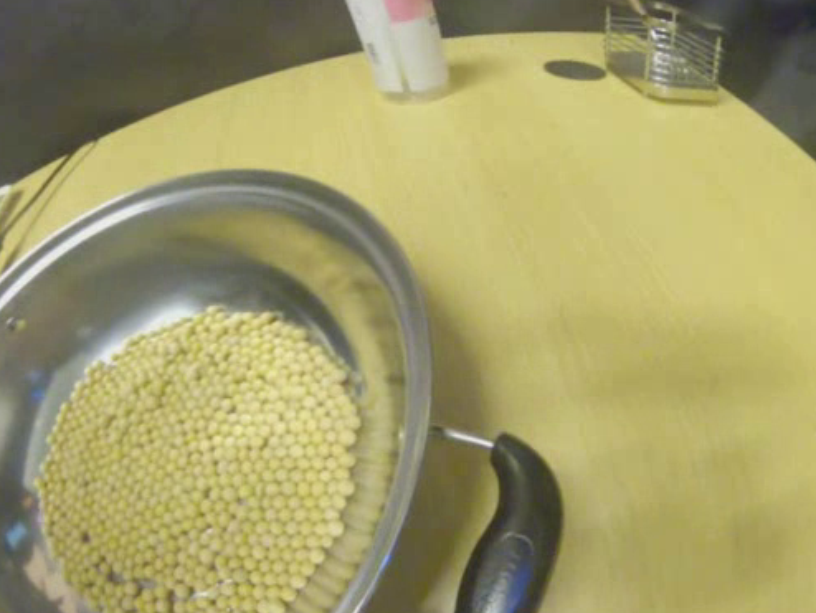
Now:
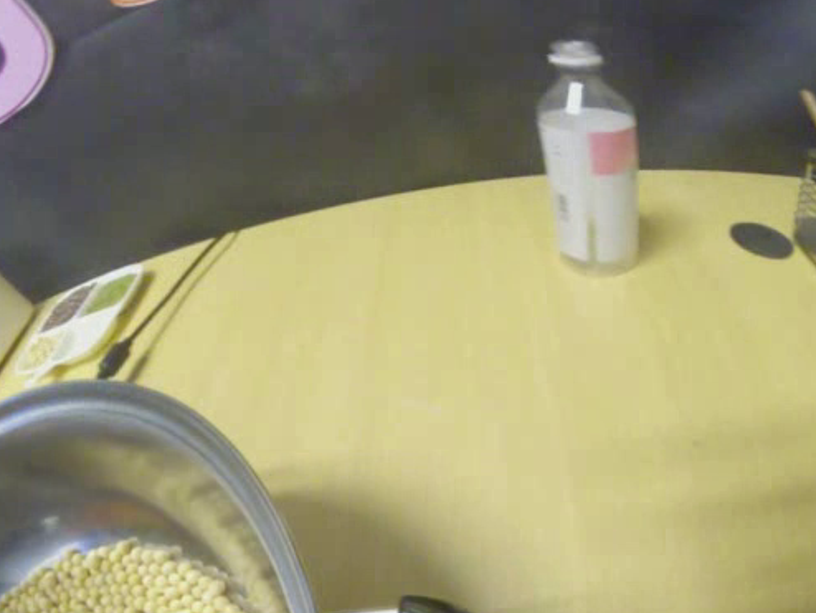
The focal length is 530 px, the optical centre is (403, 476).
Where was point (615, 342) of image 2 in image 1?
[429, 149]
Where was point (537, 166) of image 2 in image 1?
[352, 34]
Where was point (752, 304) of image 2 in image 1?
[566, 112]
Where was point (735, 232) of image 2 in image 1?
[549, 66]
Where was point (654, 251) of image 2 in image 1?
[469, 83]
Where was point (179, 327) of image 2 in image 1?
[44, 220]
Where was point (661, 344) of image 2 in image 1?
[472, 145]
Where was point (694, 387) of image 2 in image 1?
[505, 168]
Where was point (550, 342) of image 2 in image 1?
[371, 158]
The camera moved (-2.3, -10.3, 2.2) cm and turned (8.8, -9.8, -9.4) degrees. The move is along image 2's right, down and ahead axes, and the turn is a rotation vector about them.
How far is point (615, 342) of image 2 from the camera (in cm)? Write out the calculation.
In image 1: (429, 149)
Lens distortion: too large to triangulate
Estimated depth ≈ 30.5 cm
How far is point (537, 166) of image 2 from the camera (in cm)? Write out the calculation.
In image 1: (352, 34)
Lens distortion: too large to triangulate
Estimated depth ≈ 42.7 cm
